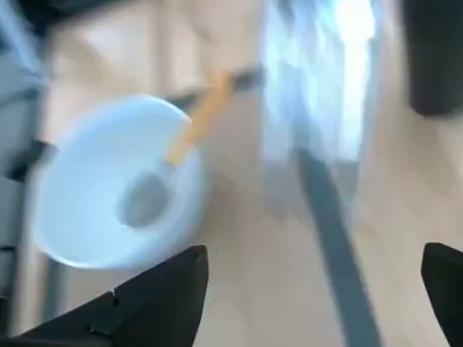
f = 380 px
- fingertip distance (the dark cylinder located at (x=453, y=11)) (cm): 18.7
